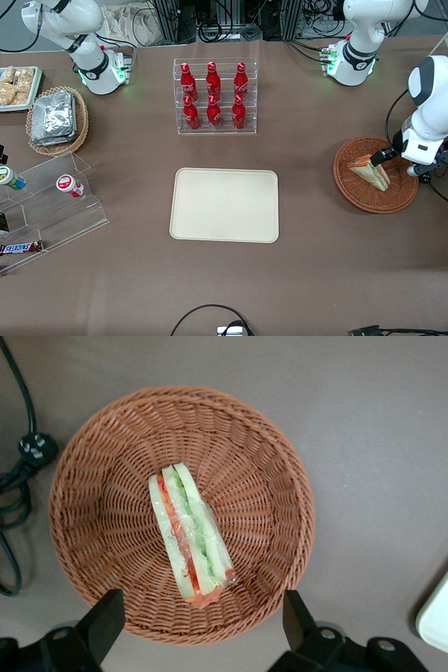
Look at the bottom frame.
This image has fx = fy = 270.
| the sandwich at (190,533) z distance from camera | 25.4 cm |
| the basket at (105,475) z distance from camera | 32.9 cm |
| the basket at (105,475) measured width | 28.9 cm |
